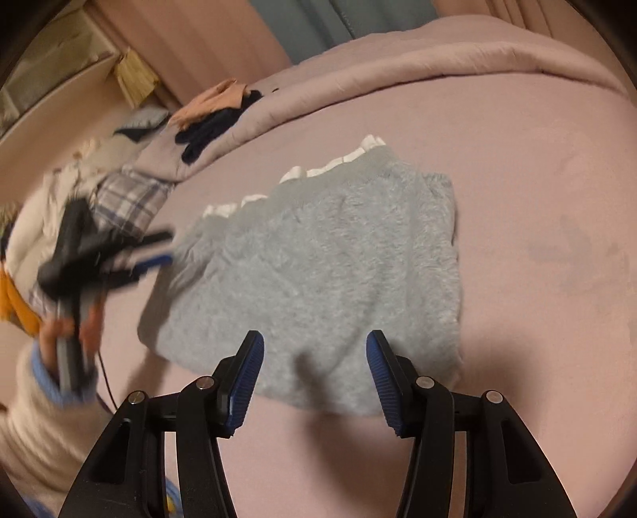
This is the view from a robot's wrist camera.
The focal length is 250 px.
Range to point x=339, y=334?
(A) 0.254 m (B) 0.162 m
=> (B) 0.162 m
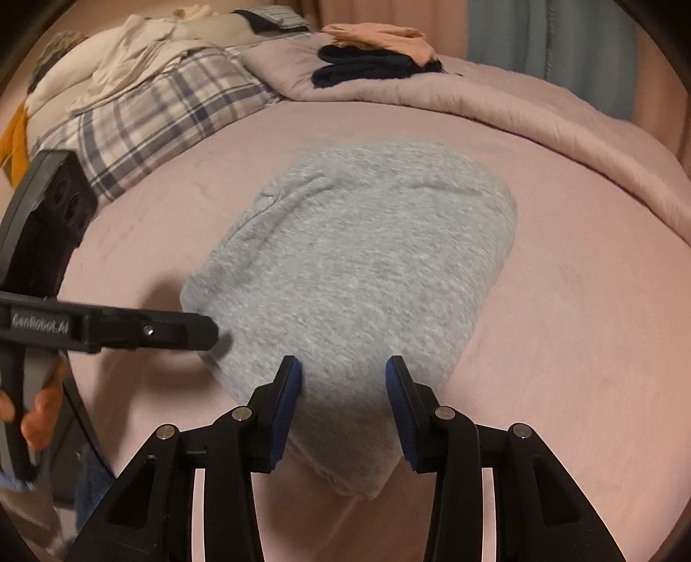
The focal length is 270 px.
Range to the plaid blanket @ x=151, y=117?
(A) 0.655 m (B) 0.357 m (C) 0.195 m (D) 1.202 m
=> (B) 0.357 m
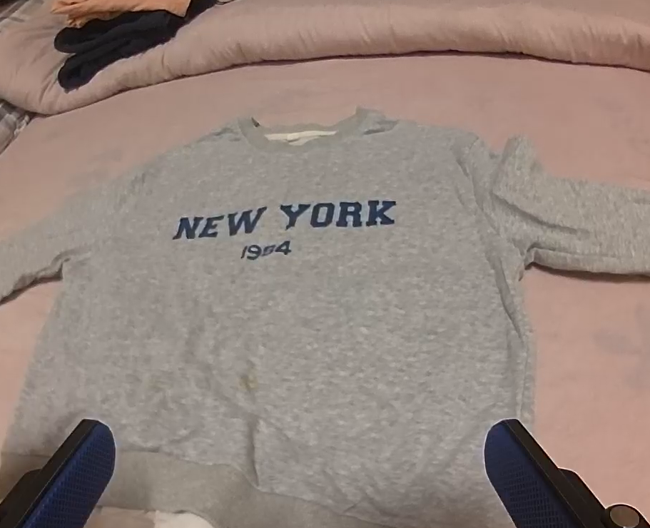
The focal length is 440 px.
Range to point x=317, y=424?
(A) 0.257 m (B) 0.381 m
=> (A) 0.257 m
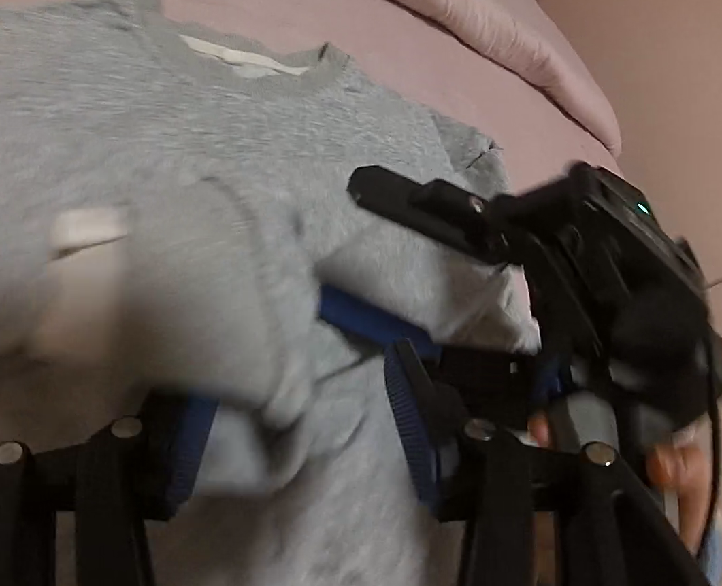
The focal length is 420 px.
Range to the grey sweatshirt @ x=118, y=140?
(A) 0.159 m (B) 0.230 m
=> (A) 0.159 m
